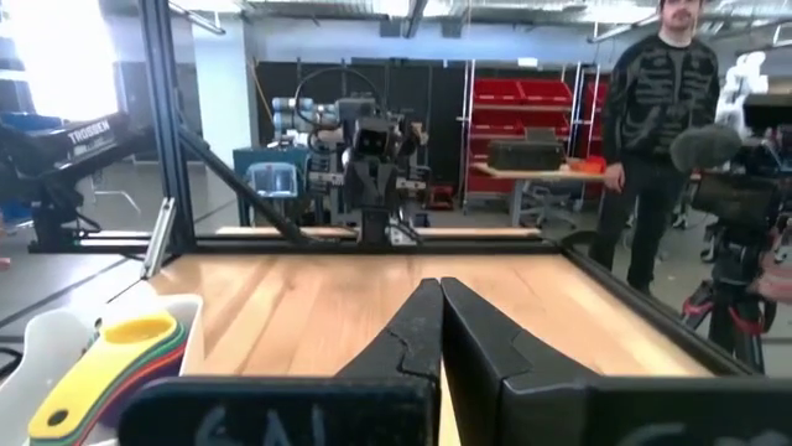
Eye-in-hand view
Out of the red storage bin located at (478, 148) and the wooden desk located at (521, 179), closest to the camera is the wooden desk.
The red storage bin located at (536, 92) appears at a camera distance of 354.2 centimeters.
